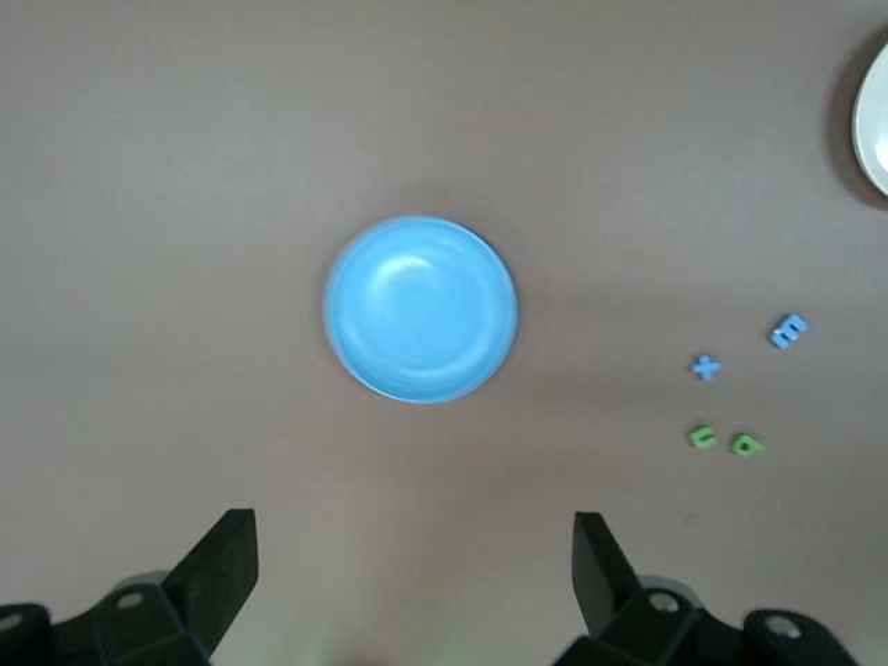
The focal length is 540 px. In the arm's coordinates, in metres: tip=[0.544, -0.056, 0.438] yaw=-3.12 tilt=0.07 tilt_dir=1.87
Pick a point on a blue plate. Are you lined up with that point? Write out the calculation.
Blue plate: at (421, 308)
Going straight down, the gripper lands at: (431, 333)
Gap right in the image ≈ -0.010 m
Gap up in the image ≈ 0.027 m
Image right, in the arm's axes = (cos(yaw), sin(yaw)) = (cos(-3.12), sin(-3.12)) = (-1.000, -0.022)
Image up, in the arm's axes = (-sin(yaw), cos(yaw)) = (0.022, -1.000)
Move = gap right · image right + gap up · image up = -0.010 · (-1.000, -0.022) + 0.027 · (0.022, -1.000) = (0.011, -0.027) m
Target = tip + move = (0.544, -0.056) + (0.011, -0.027) = (0.555, -0.083) m
Length of the move = √(0.011² + (-0.027)²) = 0.029 m
Lined up (within 0.02 m)? 0.029 ≥ 0.02, so no
